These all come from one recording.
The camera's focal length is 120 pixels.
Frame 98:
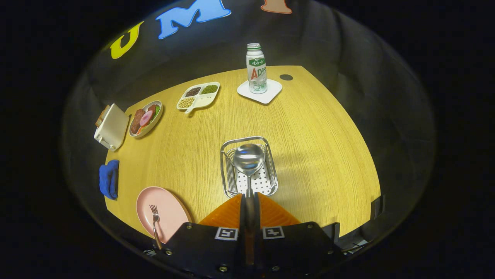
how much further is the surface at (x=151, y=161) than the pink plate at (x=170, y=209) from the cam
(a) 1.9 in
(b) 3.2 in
b
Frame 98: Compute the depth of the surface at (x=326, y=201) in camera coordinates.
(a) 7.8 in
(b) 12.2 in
a
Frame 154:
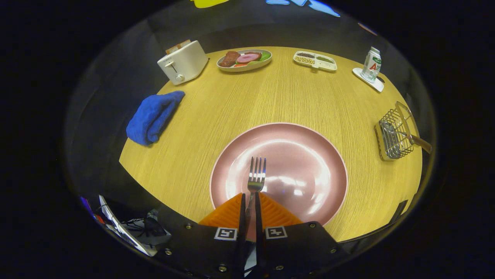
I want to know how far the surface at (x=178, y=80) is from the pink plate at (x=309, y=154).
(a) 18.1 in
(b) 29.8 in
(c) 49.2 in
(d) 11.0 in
a
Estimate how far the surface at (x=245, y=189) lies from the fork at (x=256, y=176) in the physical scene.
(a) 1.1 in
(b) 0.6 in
a
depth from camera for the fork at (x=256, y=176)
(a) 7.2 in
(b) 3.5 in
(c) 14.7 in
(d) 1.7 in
a
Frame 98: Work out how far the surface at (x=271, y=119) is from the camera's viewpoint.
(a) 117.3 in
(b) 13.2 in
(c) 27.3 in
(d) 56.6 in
b
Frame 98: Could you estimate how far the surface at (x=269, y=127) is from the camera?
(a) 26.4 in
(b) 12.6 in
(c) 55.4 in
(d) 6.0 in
b
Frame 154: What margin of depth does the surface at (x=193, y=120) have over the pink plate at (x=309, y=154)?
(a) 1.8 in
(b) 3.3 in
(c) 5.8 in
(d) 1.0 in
b
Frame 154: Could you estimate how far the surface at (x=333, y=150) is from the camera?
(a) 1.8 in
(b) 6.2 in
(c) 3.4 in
b
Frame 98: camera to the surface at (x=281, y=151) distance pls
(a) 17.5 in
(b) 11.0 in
b
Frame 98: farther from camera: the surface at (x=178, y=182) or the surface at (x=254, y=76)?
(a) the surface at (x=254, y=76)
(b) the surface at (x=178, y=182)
a
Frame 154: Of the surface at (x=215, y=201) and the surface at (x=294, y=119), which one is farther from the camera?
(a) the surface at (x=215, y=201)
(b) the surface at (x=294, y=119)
b
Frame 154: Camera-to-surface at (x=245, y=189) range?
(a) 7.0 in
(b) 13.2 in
a
